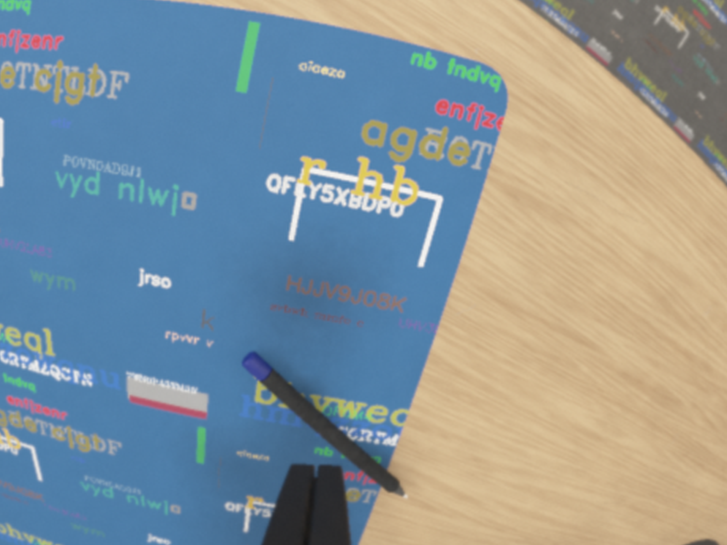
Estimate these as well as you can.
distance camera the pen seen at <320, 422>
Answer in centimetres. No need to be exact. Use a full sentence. Along the camera's viewing axis, the pen seen at <320, 422> is 24cm out.
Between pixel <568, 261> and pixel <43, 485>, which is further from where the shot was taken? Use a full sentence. As for pixel <43, 485> and pixel <568, 261>, the farther away is pixel <43, 485>.
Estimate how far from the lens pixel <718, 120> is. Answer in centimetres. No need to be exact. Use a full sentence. The camera is separated from pixel <718, 120> by 102cm.
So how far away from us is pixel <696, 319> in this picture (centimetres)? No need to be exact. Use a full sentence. The picture puts pixel <696, 319> at a depth of 23cm.
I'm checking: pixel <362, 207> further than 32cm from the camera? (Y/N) N.
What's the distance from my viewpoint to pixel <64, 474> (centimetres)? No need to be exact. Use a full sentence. Seen from the camera, pixel <64, 474> lies at a depth of 27cm.
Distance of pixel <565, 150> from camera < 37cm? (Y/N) Y.
